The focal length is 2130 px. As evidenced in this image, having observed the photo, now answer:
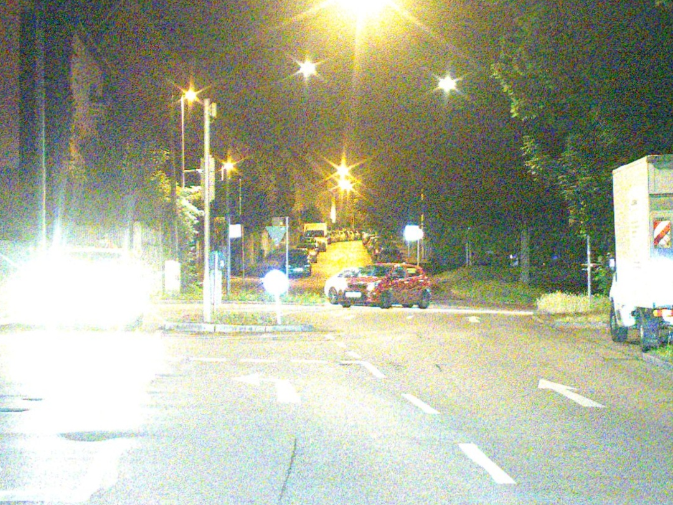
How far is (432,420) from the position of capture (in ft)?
63.7

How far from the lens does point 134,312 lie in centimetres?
3929

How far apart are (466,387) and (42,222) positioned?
46277 mm

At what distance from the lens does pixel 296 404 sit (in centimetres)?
2124

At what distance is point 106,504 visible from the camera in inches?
511

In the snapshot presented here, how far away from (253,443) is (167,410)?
343 centimetres

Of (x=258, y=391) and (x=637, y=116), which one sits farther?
(x=637, y=116)

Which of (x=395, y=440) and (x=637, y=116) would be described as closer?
(x=395, y=440)

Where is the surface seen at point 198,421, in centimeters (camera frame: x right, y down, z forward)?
(-123, 149, 1896)

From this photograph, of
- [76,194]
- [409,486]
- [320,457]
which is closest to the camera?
[409,486]

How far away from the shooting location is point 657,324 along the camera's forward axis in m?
34.1

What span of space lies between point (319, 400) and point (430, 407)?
1314 mm

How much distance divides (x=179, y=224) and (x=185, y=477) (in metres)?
62.6

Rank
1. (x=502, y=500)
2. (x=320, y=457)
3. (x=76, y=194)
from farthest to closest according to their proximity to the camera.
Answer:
(x=76, y=194) → (x=320, y=457) → (x=502, y=500)

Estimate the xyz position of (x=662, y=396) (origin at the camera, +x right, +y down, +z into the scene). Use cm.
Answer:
(362, 159, 2367)

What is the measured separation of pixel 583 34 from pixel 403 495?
30794mm

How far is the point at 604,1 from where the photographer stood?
143 ft

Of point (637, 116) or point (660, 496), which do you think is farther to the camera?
point (637, 116)

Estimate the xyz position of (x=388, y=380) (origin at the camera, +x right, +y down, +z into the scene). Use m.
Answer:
(0.62, 1.53, 25.73)

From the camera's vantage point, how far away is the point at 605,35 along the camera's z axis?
140ft

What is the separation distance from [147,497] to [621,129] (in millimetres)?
30771

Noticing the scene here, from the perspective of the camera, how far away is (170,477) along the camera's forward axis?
14.6 m

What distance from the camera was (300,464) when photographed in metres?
15.5
